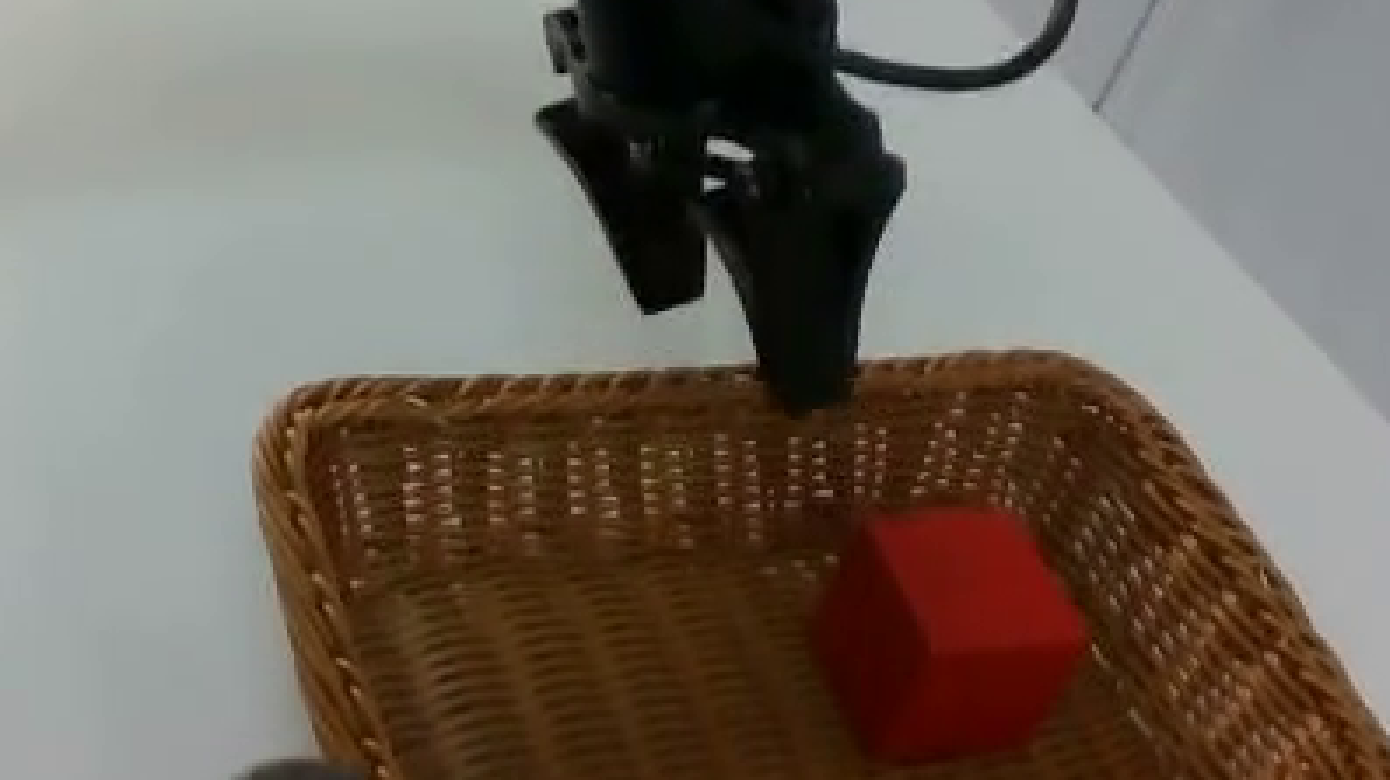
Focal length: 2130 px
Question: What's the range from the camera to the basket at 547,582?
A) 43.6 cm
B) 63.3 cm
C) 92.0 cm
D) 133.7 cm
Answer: B) 63.3 cm

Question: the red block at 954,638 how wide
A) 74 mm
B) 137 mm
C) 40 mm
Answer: A) 74 mm

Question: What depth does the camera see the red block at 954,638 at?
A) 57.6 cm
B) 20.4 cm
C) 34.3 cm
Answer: A) 57.6 cm

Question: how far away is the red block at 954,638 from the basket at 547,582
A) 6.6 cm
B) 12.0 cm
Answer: B) 12.0 cm

